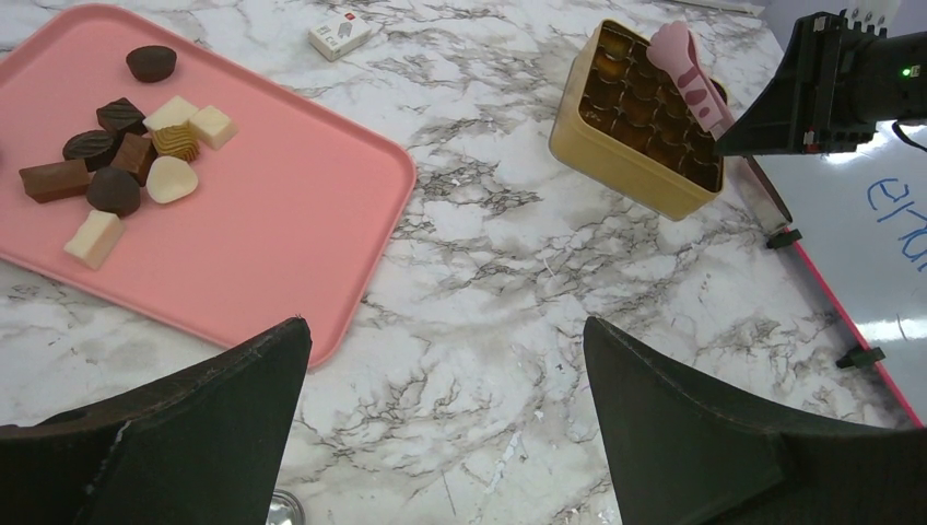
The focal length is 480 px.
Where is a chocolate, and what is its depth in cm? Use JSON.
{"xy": [56, 181], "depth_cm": 31.8}
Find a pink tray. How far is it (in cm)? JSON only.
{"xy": [259, 252], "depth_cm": 36.1}
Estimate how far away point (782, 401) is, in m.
0.484
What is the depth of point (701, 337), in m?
0.480
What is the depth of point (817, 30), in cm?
33.9
